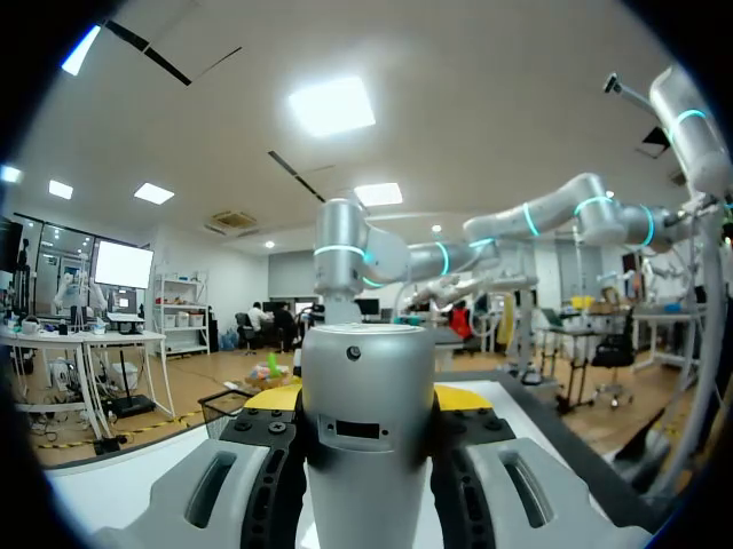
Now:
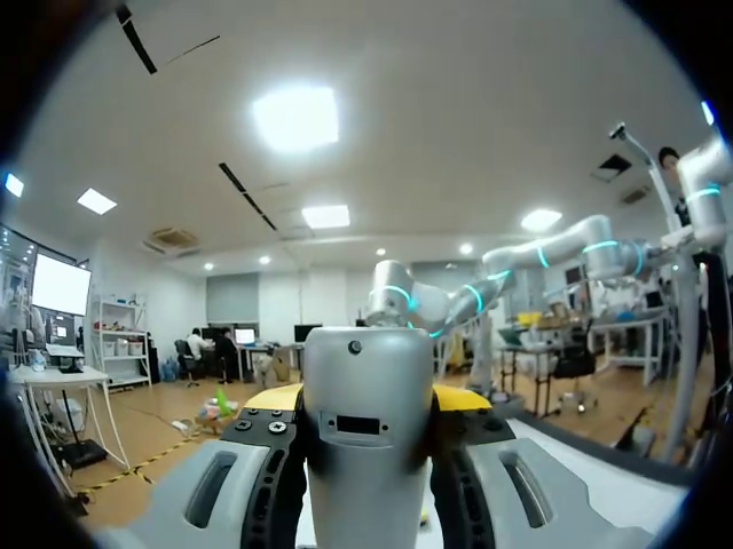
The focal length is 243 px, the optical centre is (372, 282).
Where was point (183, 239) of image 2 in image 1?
[242, 220]
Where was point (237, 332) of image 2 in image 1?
[297, 305]
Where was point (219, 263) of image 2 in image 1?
[279, 241]
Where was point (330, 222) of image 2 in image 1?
[383, 200]
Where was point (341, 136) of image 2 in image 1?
[376, 119]
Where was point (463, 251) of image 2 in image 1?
hidden
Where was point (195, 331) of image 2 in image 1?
[256, 304]
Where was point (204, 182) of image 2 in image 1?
[256, 169]
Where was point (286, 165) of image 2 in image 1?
[331, 148]
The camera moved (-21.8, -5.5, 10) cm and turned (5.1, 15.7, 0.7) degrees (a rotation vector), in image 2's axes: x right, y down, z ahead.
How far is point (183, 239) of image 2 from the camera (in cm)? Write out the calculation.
Same point in image 1: (242, 220)
Lens distortion: too large to triangulate
Depth ≈ 314.3 cm
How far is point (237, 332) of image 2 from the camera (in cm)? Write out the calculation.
Same point in image 1: (297, 305)
Lens distortion: too large to triangulate
Depth ≈ 444.5 cm
